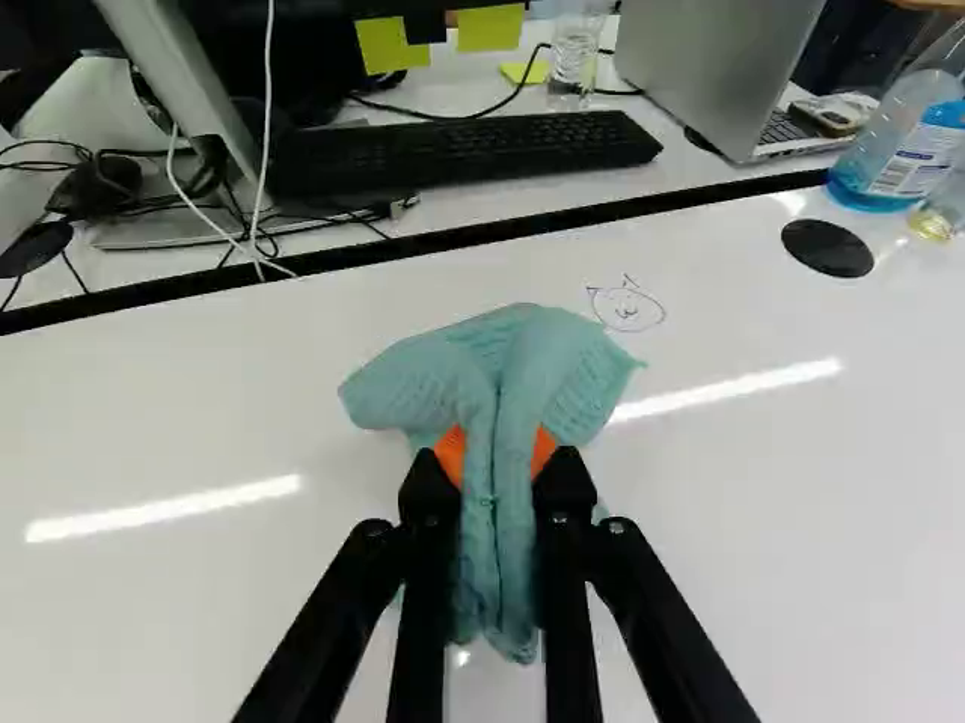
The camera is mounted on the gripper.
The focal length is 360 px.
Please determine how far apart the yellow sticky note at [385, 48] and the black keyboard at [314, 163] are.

15.0 centimetres.

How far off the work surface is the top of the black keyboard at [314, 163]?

3.8 centimetres.

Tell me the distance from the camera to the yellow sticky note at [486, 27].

39.8 centimetres.

